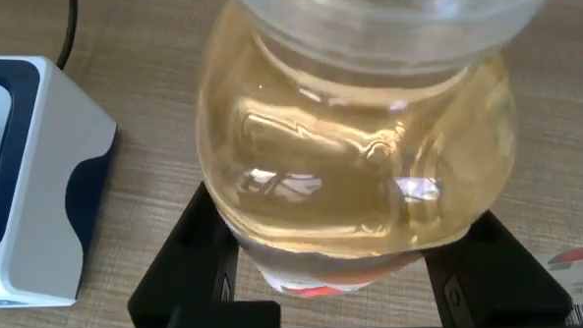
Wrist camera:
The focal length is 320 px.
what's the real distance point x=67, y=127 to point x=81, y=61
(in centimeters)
Around 10.0 centimeters, point to point.
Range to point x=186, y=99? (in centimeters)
Point x=186, y=99 sits about 21.4 centimeters away.
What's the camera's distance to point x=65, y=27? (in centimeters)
I'd say 22.9 centimeters.
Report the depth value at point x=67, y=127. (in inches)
I'd estimate 6.0 inches.
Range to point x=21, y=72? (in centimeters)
Close to 13.9 centimeters.
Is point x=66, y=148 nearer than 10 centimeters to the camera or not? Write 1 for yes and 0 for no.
0
